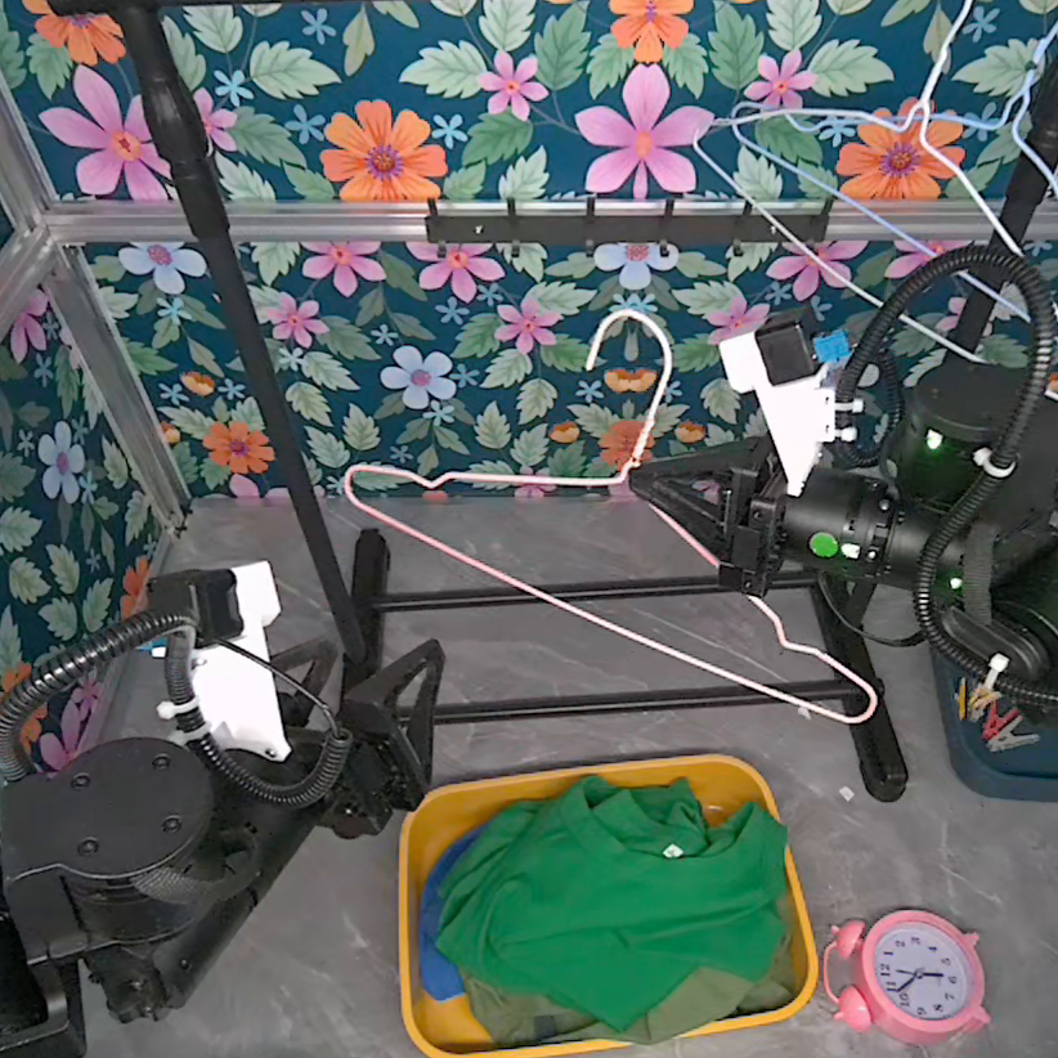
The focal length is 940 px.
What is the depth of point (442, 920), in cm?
79.9
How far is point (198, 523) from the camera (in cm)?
121.7
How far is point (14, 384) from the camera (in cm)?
94.0
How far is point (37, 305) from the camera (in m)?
0.993
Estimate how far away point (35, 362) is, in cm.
98.3
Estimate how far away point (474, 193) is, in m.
0.942
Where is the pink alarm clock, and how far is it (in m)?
(887, 976), 0.832 m
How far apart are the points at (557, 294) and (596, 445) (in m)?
0.220
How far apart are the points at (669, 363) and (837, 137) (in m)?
0.522
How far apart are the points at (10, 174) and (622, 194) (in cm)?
58.7
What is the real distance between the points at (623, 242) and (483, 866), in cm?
64.2
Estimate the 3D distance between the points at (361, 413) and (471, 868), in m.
0.597
